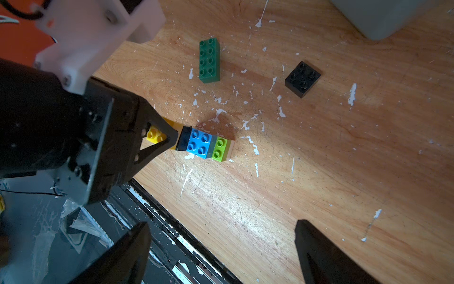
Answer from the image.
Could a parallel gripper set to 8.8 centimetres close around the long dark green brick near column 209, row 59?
Yes.
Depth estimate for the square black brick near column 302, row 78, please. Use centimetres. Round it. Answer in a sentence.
It's 22 centimetres away.
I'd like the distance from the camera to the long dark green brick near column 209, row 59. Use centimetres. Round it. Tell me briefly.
Close to 27 centimetres.
